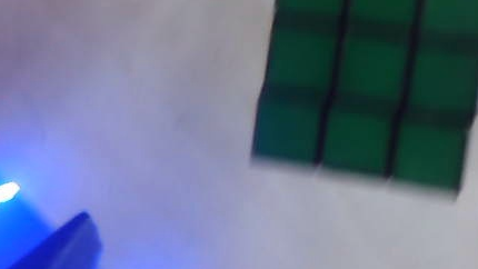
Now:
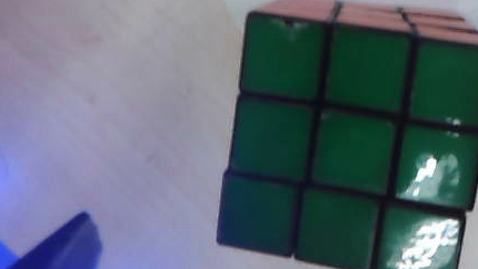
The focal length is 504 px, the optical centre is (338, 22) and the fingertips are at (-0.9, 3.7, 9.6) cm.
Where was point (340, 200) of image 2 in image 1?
[360, 115]
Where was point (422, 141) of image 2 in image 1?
[431, 60]
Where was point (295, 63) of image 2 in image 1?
out of view
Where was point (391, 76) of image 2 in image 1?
[404, 4]
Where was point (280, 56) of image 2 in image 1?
out of view
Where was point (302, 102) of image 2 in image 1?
[328, 29]
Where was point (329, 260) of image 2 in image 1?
[351, 165]
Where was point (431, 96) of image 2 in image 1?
[438, 20]
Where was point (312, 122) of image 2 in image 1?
[336, 45]
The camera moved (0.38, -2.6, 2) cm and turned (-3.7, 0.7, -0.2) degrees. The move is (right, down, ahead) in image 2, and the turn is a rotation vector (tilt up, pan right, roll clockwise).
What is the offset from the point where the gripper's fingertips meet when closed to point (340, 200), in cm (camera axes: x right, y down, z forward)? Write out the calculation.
Same point in image 1: (360, 115)
Lens distortion: small
With the camera's turn undone = (360, 115) rotated by (3.7, -0.7, 0.2) degrees = (353, 82)
Parallax in y = 82 − 200 = -118 px
Pixels from centre = 82 − 22 = 60 px
Depth = (focal length × move down − pixels from centre × move ahead) / parallax = (504 × (-2.6) − 60 × 2) / (-118) = (-1310.4 − 120) / (-118) = -1430.4 / (-118) = 12.1 cm
Right of the camera = (x − centre x) × depth / focal length = (340 − 338) × 12.1 / 504 = 0.0 cm
Down from the camera = (y − centre y) × depth / focal length = (200 − 22) × 12.1 / 504 = 4.3 cm
From the fingertips = (right, down, depth) − fingertips = (0.0, 4.3, 12.1) − (-0.9, 3.7, 9.6) = (0.9, 0.6, 2.5) cm
Is that point where the fingertips would close? no
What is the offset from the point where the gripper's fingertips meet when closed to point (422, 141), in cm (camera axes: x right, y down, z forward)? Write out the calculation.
Same point in image 1: (431, 60)
Lens distortion: small
With the camera's turn undone = (431, 60) rotated by (3.7, -0.7, 0.2) degrees = (424, 28)
Parallax in y = 28 − 141 = -113 px
Pixels from centre = 28 − 22 = 6 px
Depth = (focal length × move down − pixels from centre × move ahead) / parallax = (504 × (-2.6) − 6 × 2) / (-113) = (-1310.4 − 12) / (-113) = -1322.4 / (-113) = 11.7 cm
Right of the camera = (x − centre x) × depth / focal length = (422 − 338) × 11.7 / 504 = 1.9 cm
Down from the camera = (y − centre y) × depth / focal length = (141 − 22) × 11.7 / 504 = 2.8 cm
From the fingertips = (right, down, depth) − fingertips = (1.9, 2.8, 11.7) − (-0.9, 3.7, 9.6) = (2.8, -0.9, 2.1) cm
Is that point where the fingertips would close? no
